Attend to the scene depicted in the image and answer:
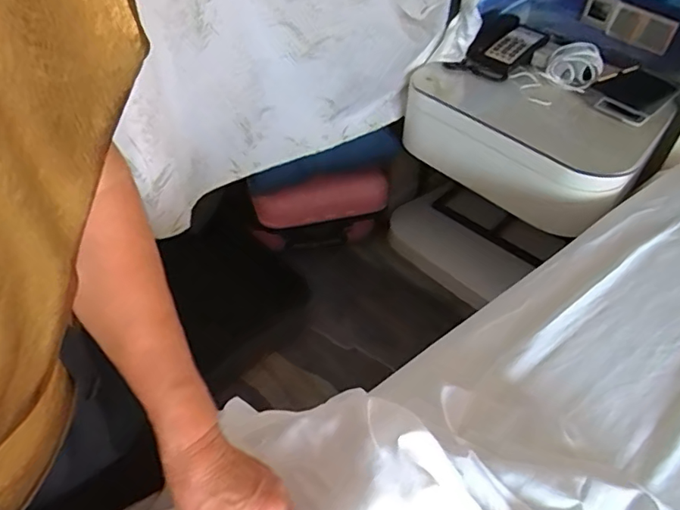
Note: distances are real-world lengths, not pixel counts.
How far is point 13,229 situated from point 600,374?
82.7 cm

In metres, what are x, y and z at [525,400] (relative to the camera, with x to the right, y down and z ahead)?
(0.267, 0.211, 0.738)

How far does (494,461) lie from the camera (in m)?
0.625

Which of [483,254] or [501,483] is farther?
[483,254]

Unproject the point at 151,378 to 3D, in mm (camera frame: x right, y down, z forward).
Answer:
(-139, 92, 386)

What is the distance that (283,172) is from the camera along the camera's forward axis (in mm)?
1502

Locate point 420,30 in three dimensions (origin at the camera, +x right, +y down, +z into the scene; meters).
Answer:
(0.196, -0.545, 1.276)

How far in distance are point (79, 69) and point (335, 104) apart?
43.23 inches

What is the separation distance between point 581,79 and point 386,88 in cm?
52.0

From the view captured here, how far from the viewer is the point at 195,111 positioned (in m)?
1.000

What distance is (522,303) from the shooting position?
3.025 ft

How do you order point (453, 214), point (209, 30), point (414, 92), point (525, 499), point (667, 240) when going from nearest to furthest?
point (525, 499), point (209, 30), point (667, 240), point (414, 92), point (453, 214)

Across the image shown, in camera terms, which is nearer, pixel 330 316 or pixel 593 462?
pixel 593 462

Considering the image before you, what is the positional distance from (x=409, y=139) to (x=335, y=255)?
1.378 feet

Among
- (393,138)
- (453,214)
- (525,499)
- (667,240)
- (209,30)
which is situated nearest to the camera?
(525,499)

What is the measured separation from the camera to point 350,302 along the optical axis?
1580 mm

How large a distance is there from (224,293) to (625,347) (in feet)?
3.361

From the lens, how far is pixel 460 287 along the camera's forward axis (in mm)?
1611

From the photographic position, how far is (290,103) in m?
1.194

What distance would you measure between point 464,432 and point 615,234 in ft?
2.074

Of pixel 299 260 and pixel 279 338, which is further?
pixel 299 260

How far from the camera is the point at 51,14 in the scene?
0.196m

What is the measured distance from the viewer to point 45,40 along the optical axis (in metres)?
0.204
